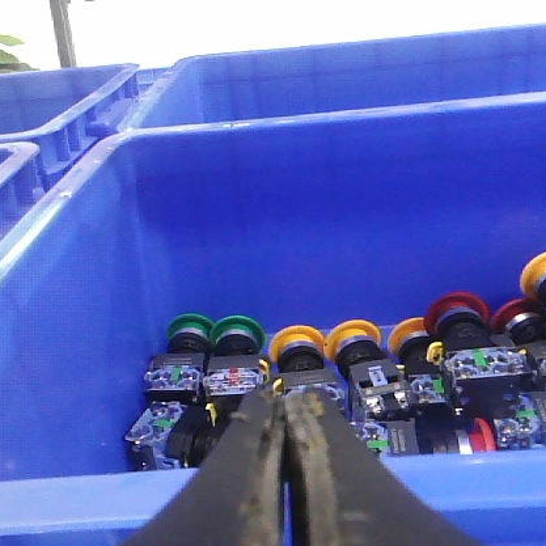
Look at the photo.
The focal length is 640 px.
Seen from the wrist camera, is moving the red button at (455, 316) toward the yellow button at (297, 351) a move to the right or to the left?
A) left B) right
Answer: A
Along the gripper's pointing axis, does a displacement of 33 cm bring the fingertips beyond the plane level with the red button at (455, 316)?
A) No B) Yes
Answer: B
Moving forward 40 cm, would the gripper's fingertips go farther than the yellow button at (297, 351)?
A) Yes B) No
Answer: A
